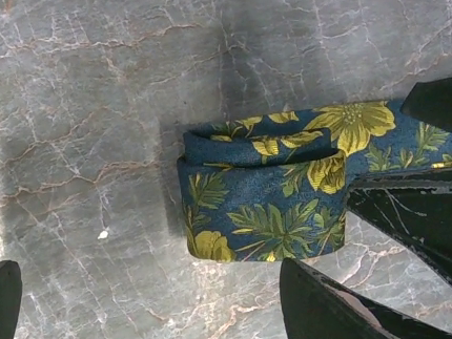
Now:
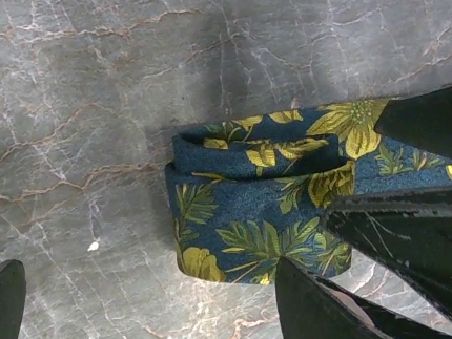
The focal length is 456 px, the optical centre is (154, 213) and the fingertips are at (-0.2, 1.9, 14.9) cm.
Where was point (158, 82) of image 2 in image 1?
[162, 88]
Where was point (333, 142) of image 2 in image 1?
[327, 134]
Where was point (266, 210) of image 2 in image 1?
[271, 194]
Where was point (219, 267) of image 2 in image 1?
[229, 247]
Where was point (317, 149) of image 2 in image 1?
[314, 139]
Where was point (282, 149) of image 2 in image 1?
[283, 140]
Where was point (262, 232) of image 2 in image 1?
[267, 214]
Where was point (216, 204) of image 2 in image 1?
[226, 190]
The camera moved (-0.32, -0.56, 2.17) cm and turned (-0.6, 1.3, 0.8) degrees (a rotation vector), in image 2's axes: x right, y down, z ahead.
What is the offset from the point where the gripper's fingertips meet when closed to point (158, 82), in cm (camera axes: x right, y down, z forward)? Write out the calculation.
In image 1: (162, 88)
Lens distortion: small
With the camera's turn undone = (162, 88) rotated by (0.6, -1.3, -0.8) degrees = (150, 83)
Shift in x = 150 - 158 = -8 px, too small to triangulate
Estimated depth ~ 18.3 cm
Right of the camera = (x - centre x) * depth / focal length = (158 - 154) * 18.3 / 456 = 0.2 cm
Down from the camera = (y - centre y) * depth / focal length = (82 - 213) * 18.3 / 456 = -5.3 cm
Offset = (right, down, depth) - fingertips = (0.2, -5.3, 18.3) - (-0.2, 1.9, 14.9) = (0.4, -7.2, 3.4) cm
Would the fingertips close on that exact spot? no
